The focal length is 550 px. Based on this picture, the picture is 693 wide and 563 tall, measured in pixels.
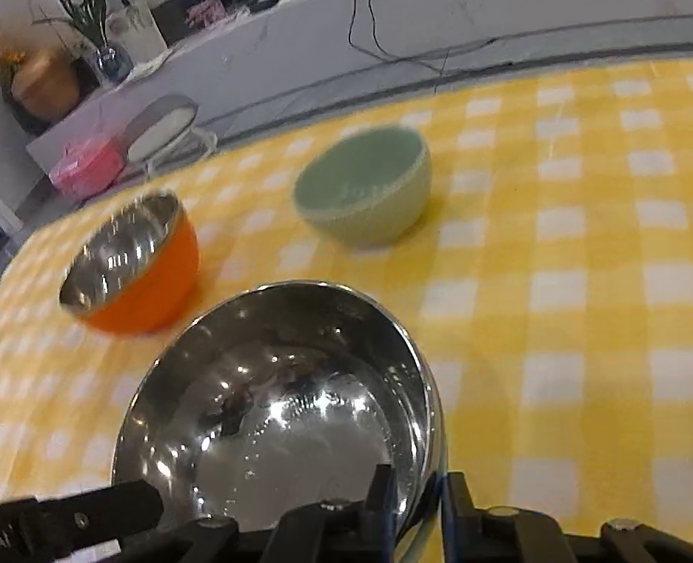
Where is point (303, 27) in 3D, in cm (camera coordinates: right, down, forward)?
(-15.2, -80.2, 162.5)

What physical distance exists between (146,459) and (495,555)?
136 millimetres

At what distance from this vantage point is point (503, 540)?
84 mm

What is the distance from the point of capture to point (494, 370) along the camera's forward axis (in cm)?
27.2

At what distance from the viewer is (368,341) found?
17.4 cm

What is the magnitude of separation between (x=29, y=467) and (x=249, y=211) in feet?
0.97

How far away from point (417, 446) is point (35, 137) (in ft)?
9.16

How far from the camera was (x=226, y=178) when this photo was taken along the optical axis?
0.57 metres

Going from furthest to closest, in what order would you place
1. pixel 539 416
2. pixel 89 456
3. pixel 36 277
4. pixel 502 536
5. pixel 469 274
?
pixel 36 277 > pixel 89 456 > pixel 469 274 > pixel 539 416 > pixel 502 536

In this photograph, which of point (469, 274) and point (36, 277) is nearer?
point (469, 274)

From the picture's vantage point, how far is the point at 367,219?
0.34m

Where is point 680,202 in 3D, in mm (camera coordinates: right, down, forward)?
(198, -54, 290)

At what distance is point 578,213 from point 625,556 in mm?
287

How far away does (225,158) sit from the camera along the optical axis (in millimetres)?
615

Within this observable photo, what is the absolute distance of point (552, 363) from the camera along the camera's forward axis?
0.26 m

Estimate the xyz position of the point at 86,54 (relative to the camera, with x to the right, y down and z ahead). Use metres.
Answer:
(-1.157, -1.019, 2.115)

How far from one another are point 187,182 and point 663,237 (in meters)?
0.50

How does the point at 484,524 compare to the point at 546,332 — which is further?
the point at 546,332

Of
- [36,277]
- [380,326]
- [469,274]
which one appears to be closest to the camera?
[380,326]

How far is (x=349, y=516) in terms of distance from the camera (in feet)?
0.31

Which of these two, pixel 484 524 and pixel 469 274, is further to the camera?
pixel 469 274

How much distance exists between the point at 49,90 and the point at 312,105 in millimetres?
1328

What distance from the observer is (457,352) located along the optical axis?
0.952 ft
